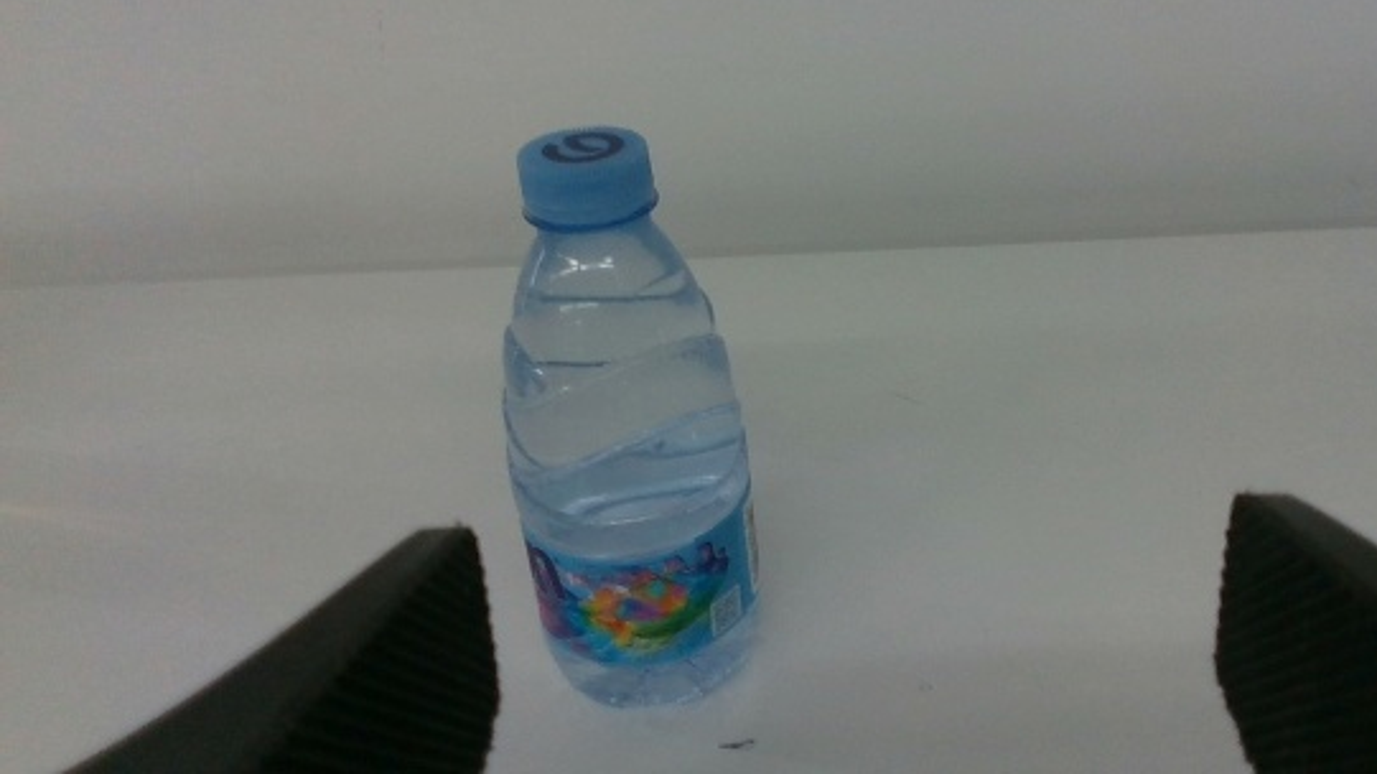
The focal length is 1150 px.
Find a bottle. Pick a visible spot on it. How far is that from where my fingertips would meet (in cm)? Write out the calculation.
Where the fingertips would meet: at (868, 632), depth: about 11.9 cm
Bottle: at (629, 482), depth: about 29.2 cm
Ahead = object depth - fingertip depth = 29.2 - 11.9 = 17.3 cm
Right of the fingertips: about -5.0 cm
Down from the fingertips: about 0.9 cm
Straight-line distance = sqrt(ahead^2 + right^2 + down^2) = sqrt(17.3^2 + (-5.0)^2 + 0.9^2) = 18.0 cm
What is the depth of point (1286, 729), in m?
0.100
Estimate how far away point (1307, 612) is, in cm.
9.6
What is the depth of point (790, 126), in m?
0.616
